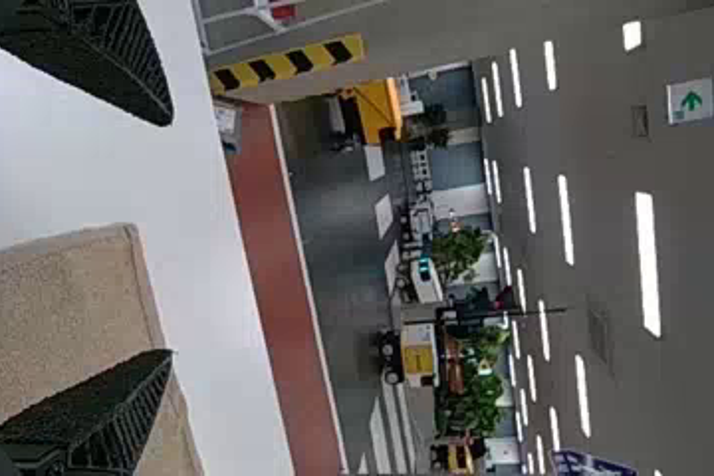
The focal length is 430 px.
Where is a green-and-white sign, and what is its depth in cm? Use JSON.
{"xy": [691, 96], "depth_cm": 247.4}
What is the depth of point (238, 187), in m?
2.380
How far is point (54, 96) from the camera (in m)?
0.295
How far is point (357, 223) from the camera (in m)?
5.377
